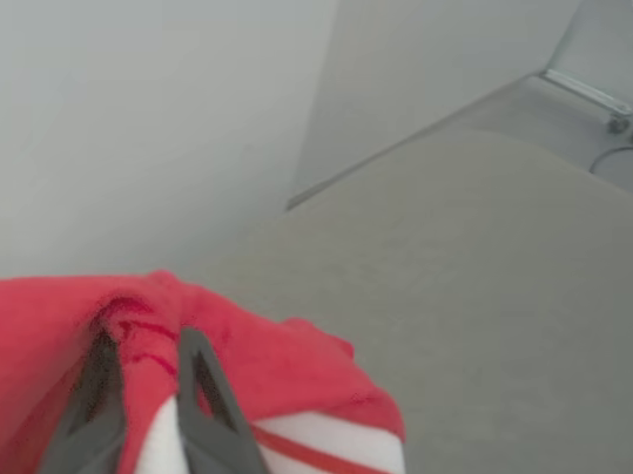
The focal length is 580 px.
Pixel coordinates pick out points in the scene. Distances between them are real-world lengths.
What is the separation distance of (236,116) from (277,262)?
148 millimetres

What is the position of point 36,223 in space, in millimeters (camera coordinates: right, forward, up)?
(-213, 415, 11)

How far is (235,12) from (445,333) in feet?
0.95

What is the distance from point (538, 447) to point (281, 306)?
18.1 centimetres

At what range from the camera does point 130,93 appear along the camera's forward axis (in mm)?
418

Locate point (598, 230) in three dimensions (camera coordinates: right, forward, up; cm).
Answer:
(24.6, 59.8, 0.5)

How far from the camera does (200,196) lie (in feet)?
1.83

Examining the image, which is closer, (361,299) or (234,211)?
(361,299)

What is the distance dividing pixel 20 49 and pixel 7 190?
0.341 feet

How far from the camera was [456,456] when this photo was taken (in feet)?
1.22

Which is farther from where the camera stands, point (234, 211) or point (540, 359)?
point (234, 211)

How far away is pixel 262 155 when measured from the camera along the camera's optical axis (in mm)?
602

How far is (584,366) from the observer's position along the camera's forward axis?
17.90 inches

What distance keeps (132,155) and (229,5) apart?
0.14 metres

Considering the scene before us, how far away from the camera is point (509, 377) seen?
430 millimetres

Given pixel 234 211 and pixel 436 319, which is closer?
pixel 436 319

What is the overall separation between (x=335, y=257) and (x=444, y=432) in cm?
16.3

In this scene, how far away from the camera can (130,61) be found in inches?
15.84

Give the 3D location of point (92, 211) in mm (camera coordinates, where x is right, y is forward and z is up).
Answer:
(-183, 455, 21)

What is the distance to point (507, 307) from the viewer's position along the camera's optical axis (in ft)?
1.59

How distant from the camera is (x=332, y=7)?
0.55 m
